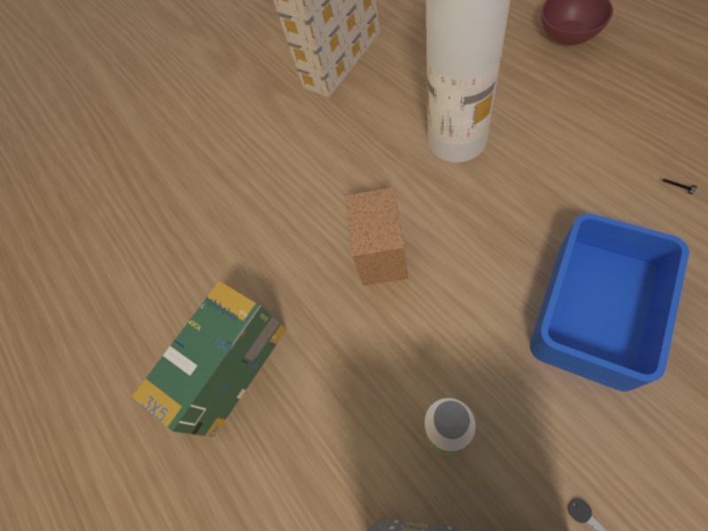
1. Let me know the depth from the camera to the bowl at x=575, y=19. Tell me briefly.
Around 72.6 cm.
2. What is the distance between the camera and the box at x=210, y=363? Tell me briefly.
Its depth is about 48.1 cm.
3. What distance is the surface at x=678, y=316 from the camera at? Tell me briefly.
Roughly 51.6 cm.
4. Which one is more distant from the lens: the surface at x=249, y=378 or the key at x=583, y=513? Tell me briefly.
The more distant is the surface at x=249, y=378.
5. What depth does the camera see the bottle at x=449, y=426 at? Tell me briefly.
Approximately 37.0 cm.
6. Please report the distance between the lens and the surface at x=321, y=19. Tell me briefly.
The camera is 64.6 cm from the surface at x=321, y=19.
